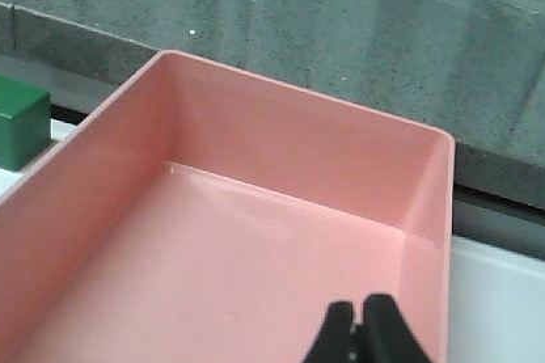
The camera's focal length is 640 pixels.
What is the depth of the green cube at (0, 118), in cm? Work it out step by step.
Physical size ≈ 7.2 cm
Endpoints: (0, 76), (0, 167)
Apparent size = 167 − 76 = 91 px
Distance = focal length × physical size ÷ apparent size = 640 × 7.2 ÷ 91 = 50.6 cm
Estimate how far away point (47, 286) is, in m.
0.394
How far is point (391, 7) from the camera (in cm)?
76.5
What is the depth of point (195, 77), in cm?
50.9
